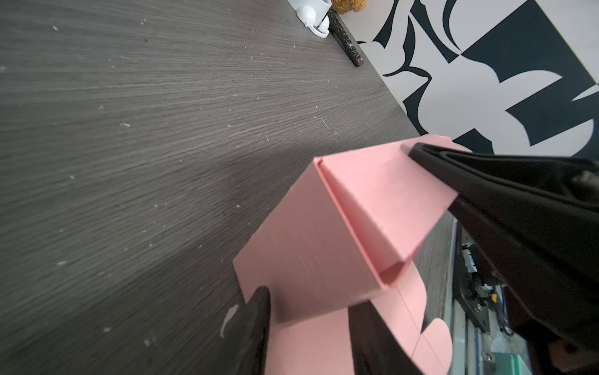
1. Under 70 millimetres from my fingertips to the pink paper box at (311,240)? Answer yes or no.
Yes
